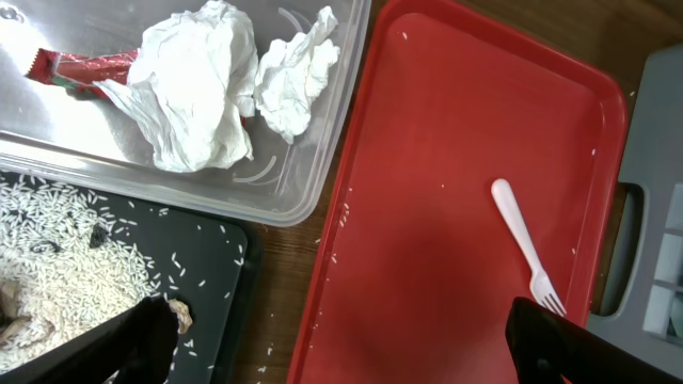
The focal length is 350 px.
| lateral correction for the small red snack wrapper at <69, 70> | left |
| tool tip to the white plastic fork (centimeters) | 33.7 |
| claw tip to the red serving tray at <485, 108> distance (centimeters) | 30.4 |
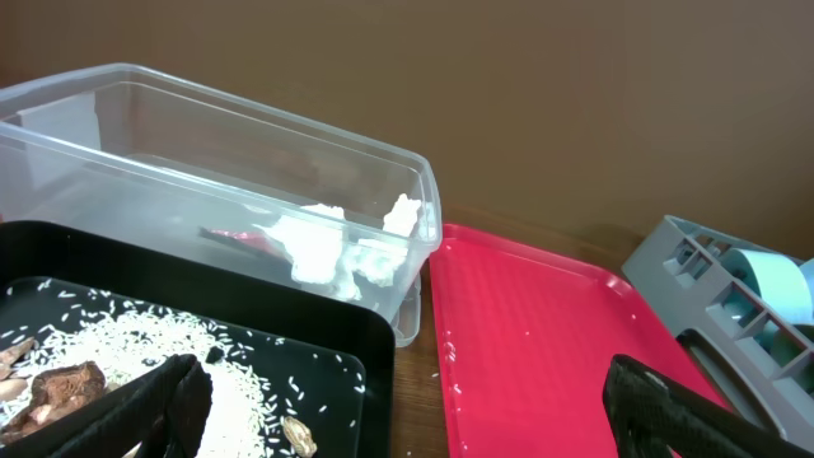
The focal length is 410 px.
| lateral correction for the shallow black rectangular tray at <46, 249> | left |
| tool tip to the red serving tray at <538, 313> (centimeters) | 38.6 |
